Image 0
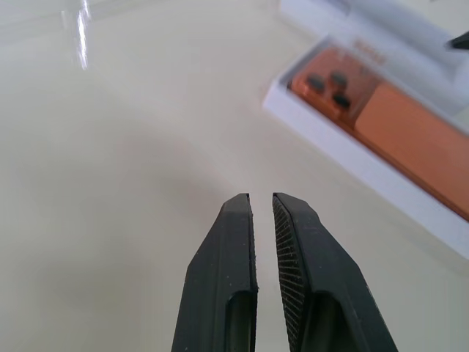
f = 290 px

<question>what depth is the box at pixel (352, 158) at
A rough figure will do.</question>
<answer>18 cm</answer>
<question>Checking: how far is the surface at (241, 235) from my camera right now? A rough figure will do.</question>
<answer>7 cm</answer>
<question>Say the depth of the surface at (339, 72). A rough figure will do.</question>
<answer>19 cm</answer>
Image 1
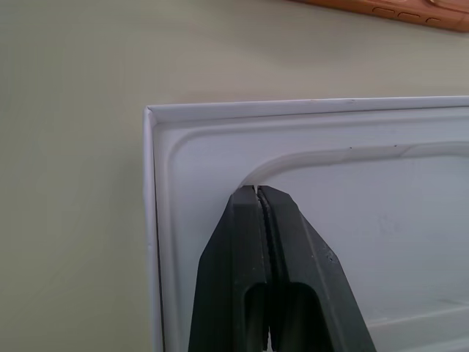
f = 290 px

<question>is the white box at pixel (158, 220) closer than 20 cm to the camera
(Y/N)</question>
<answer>Y</answer>
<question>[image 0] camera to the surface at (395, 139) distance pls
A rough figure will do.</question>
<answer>18 cm</answer>
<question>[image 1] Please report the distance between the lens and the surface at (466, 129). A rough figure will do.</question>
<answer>12 cm</answer>
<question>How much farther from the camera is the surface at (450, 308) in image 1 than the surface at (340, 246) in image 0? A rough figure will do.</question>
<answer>3 cm</answer>
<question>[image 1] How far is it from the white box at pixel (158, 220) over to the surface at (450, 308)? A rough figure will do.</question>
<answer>10 cm</answer>
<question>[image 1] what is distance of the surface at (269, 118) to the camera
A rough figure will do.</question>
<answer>11 cm</answer>
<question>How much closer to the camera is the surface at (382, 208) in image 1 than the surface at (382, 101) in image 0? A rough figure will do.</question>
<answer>8 cm</answer>
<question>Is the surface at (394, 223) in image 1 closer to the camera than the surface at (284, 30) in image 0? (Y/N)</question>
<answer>Y</answer>
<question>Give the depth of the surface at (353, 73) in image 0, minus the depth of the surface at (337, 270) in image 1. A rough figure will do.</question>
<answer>14 cm</answer>
